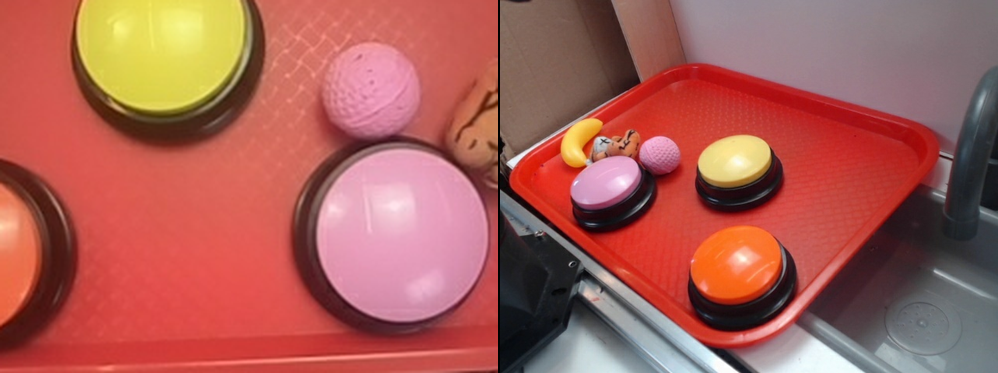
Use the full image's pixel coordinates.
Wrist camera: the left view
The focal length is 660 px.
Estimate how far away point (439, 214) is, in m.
0.267
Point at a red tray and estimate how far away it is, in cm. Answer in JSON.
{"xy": [255, 333], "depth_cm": 29.6}
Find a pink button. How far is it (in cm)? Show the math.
Pixel: (395, 230)
Opposite edges: (402, 146), (402, 321)
Size in pixels = 321 − 146 = 175 px
Actual size ≈ 7.2 cm
Depth = focal length × actual size ÷ size in pixels = 660 × 7.2 ÷ 175 = 27.2 cm
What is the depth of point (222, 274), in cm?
29.7
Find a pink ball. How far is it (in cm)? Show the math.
Pixel: (371, 90)
Opposite edges: (321, 90), (421, 90)
Size in pixels = 421 − 321 = 100 px
Actual size ≈ 4.1 cm
Depth = focal length × actual size ÷ size in pixels = 660 × 4.1 ÷ 100 = 27.1 cm
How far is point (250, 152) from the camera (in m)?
0.299
